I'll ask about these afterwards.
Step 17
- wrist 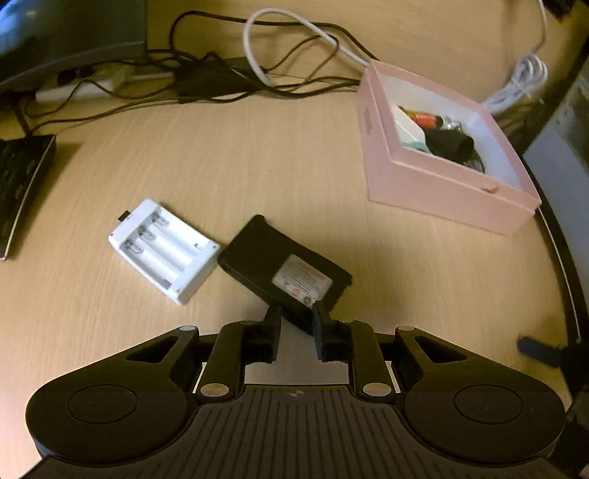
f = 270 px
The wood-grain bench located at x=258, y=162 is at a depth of 25.4 cm.
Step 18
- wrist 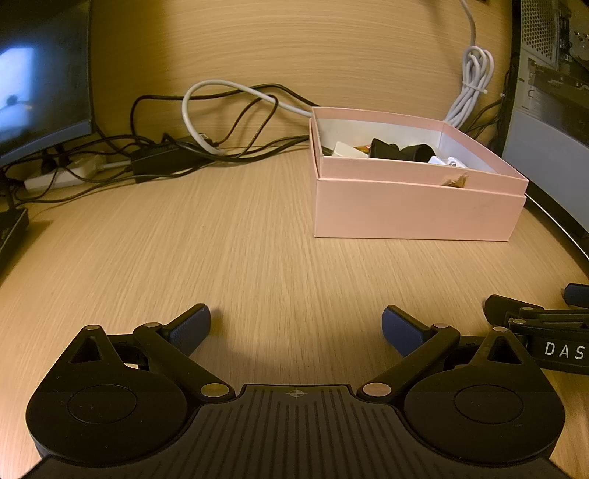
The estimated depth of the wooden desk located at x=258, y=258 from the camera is 20.3 cm.
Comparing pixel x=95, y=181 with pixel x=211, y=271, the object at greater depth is pixel x=95, y=181.
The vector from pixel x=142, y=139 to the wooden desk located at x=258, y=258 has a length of 30.3 cm.
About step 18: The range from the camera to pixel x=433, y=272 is 19.0 cm.
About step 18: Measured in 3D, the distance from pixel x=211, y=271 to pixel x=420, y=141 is 33.1 cm.
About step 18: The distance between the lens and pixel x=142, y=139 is 35.0 cm.
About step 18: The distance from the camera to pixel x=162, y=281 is 18.3 cm.
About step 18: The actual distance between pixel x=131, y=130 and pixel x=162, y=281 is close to 32.3 cm.
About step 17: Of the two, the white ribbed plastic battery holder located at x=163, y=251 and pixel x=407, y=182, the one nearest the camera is the white ribbed plastic battery holder located at x=163, y=251.
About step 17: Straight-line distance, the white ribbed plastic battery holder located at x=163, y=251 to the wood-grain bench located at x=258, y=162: 12.4 cm.
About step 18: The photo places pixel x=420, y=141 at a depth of 34.7 cm.
